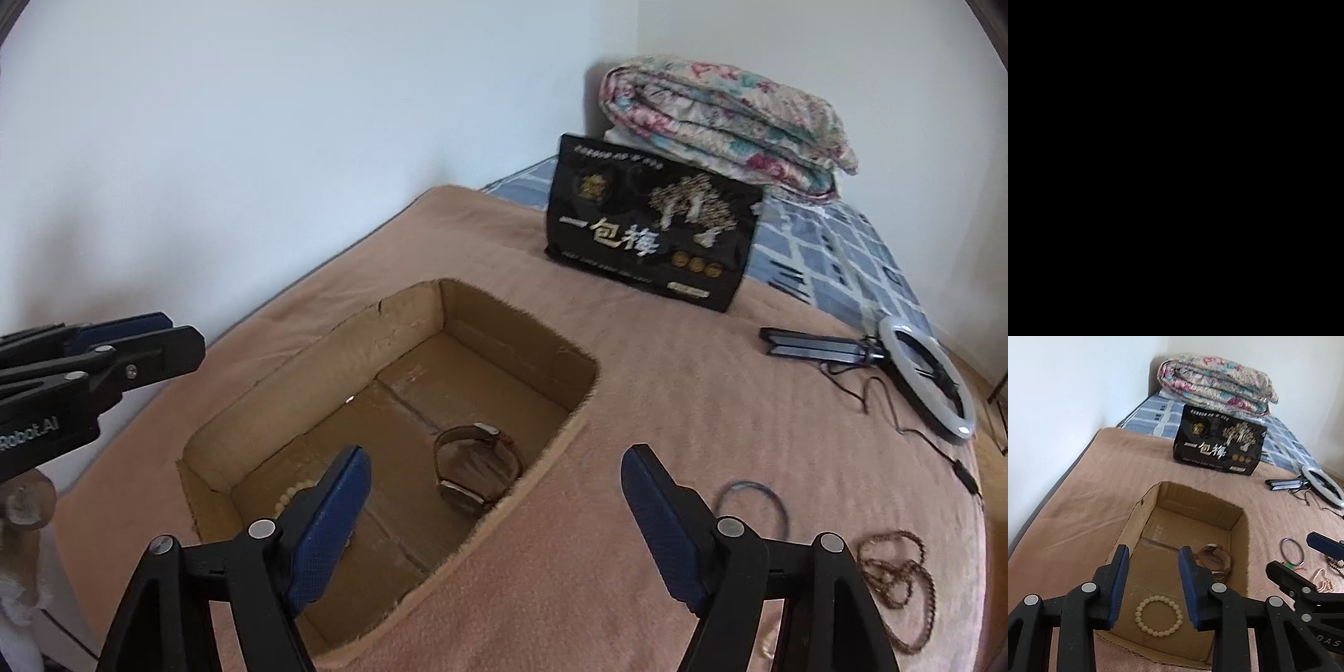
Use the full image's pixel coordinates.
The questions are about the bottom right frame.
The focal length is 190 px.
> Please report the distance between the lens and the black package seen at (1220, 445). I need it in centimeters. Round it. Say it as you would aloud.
forty-six centimetres
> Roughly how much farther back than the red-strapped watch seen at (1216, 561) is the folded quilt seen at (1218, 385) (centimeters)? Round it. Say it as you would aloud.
sixty-four centimetres
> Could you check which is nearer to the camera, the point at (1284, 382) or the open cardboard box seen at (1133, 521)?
the open cardboard box seen at (1133, 521)
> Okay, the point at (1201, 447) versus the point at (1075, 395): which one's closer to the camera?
the point at (1075, 395)
